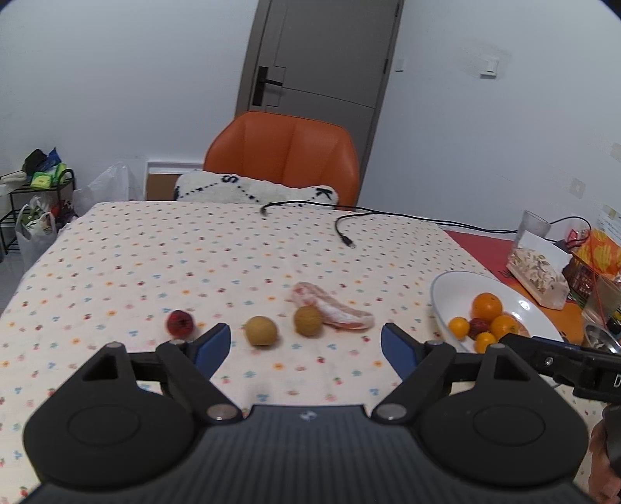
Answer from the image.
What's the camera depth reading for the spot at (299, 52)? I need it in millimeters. roughly 1335 millimeters
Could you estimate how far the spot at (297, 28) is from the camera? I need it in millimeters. roughly 1250 millimeters
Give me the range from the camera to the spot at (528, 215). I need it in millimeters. roughly 491 millimeters
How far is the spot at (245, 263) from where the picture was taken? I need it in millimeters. roughly 341 millimeters
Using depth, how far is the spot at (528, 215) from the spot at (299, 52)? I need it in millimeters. roughly 1473 millimeters
